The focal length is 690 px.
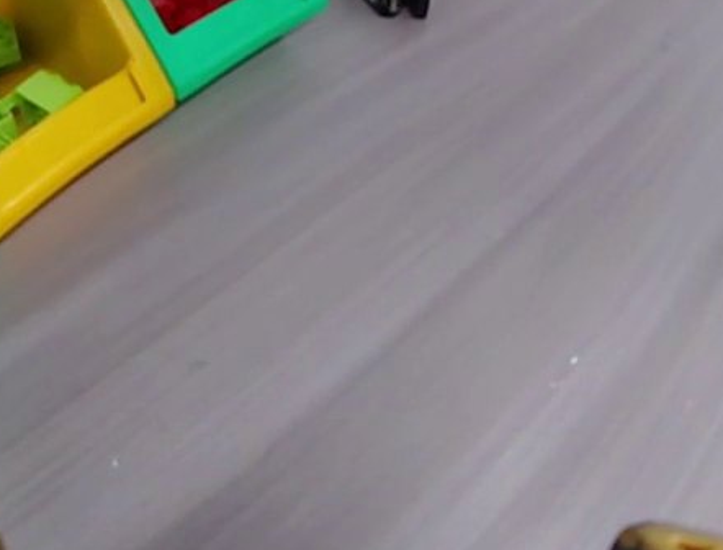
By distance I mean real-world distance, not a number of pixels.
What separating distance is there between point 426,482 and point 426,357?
55 mm

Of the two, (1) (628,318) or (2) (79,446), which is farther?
(1) (628,318)

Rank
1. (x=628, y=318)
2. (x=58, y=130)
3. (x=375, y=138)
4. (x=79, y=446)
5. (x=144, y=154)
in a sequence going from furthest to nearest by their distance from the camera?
(x=375, y=138) → (x=144, y=154) → (x=628, y=318) → (x=58, y=130) → (x=79, y=446)

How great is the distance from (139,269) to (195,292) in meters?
0.03

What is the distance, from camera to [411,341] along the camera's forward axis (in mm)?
289

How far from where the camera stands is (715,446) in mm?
274

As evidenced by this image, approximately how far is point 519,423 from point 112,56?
252mm

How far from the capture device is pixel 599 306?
1.017ft

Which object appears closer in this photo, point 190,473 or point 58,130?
point 190,473

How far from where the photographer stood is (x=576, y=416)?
277 millimetres

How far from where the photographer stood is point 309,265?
305 millimetres

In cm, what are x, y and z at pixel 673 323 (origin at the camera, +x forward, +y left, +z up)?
(30.9, -15.4, -2.5)

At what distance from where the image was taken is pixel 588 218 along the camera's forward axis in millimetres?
341

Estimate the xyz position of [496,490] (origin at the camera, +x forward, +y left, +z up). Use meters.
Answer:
(0.255, -0.054, -0.084)

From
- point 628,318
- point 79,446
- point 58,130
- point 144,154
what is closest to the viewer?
point 79,446

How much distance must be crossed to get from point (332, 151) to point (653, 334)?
185 millimetres

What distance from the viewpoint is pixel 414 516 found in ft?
0.81

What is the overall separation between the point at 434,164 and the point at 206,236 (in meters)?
0.12

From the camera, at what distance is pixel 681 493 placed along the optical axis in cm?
26.0

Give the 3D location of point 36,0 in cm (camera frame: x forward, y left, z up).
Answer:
(31.7, 17.3, 14.8)

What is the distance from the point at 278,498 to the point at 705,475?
0.19 metres

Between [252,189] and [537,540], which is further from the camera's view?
[252,189]

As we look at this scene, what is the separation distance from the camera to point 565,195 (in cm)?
34.8
